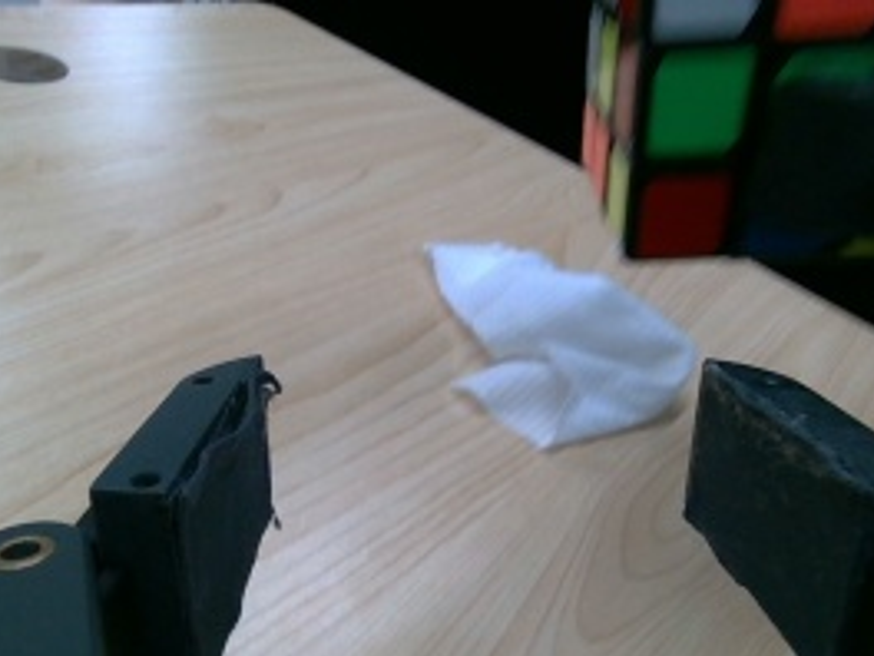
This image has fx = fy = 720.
Numbering the items starting from the image's left edge, which gets number 1, the dark round grommet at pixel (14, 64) or the white tissue?
Answer:
the dark round grommet
If the dark round grommet and the white tissue swapped places, which one would move leftward in the picture, the white tissue or the dark round grommet?
Answer:
the white tissue
